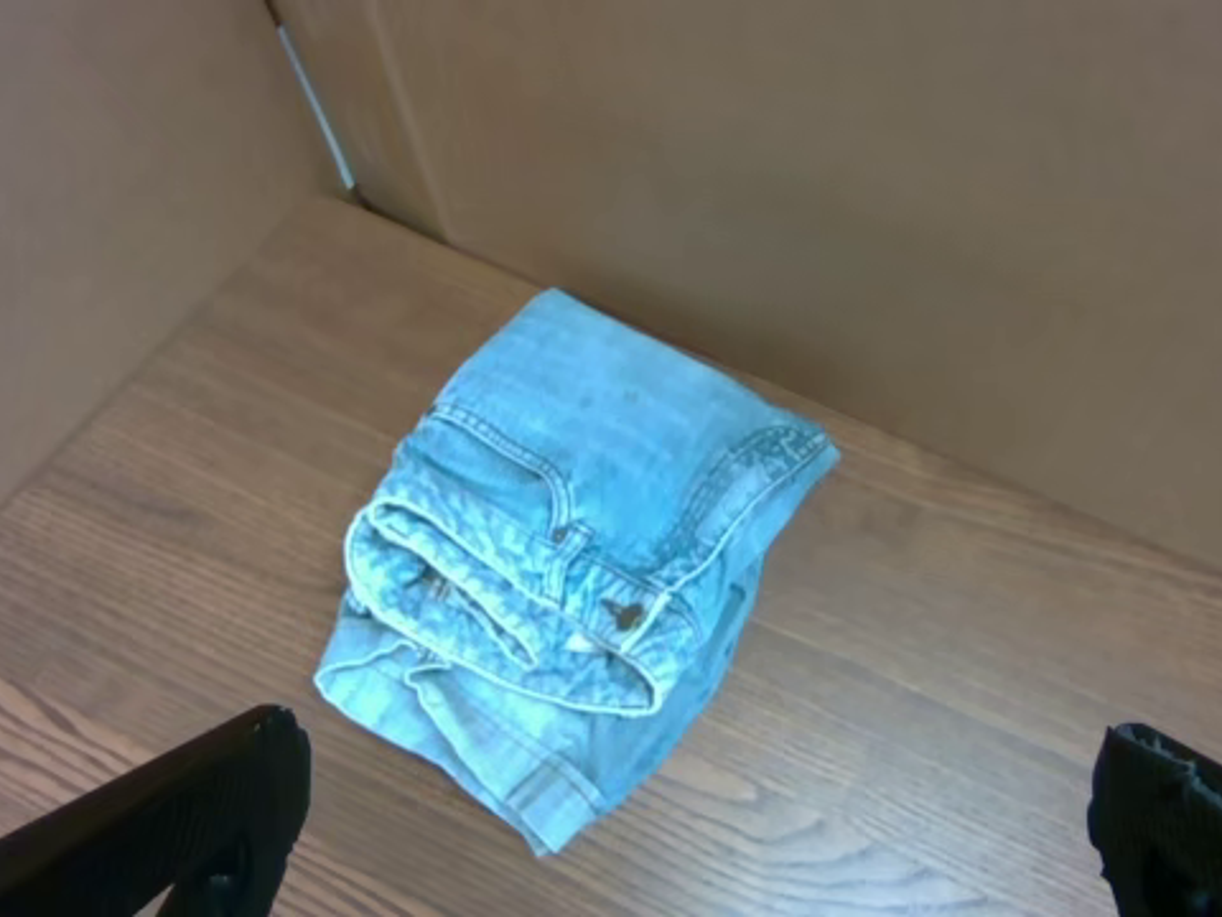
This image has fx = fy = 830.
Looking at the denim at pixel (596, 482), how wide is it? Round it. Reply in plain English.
From the image, the width of the denim at pixel (596, 482) is estimated at 8 in.
